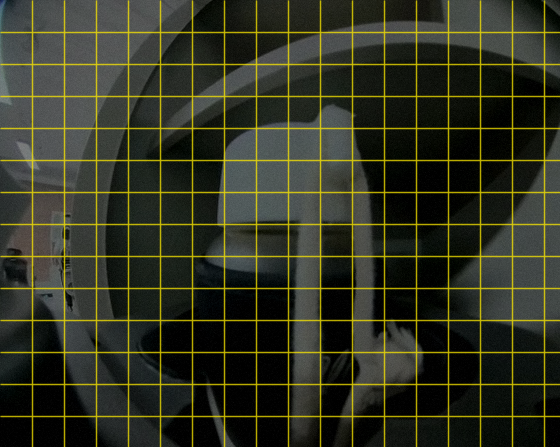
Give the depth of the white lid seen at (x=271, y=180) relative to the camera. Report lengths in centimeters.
7.5 centimetres

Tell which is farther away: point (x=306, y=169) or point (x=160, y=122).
point (x=160, y=122)

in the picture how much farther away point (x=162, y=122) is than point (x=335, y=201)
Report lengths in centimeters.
4.0 centimetres

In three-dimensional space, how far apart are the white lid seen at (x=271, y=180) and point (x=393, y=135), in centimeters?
10.2 centimetres

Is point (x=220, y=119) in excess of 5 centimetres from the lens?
yes

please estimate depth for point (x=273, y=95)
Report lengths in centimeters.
7.2 centimetres

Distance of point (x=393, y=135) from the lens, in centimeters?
9.3 centimetres

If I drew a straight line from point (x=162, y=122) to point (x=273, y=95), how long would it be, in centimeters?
11.0 centimetres

